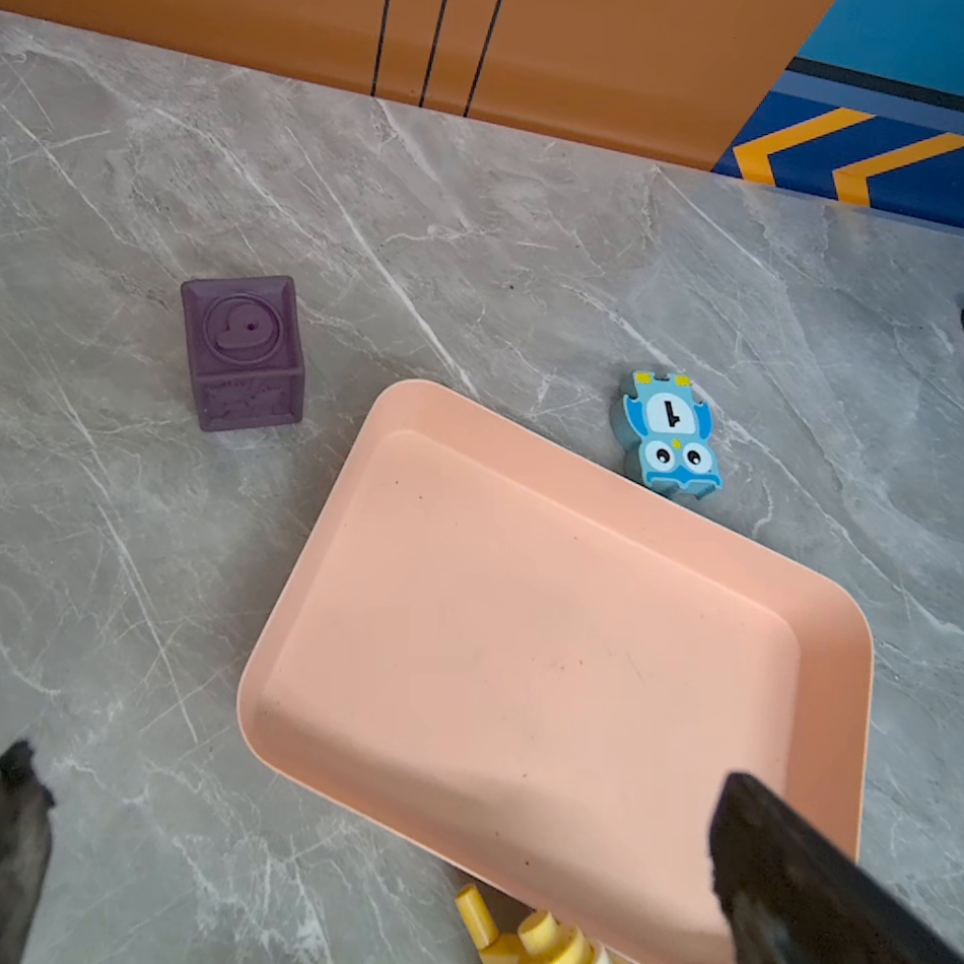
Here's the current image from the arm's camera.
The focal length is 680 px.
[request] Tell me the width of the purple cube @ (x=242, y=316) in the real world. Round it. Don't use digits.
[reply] five centimetres
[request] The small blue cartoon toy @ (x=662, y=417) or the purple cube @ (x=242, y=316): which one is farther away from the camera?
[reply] the small blue cartoon toy
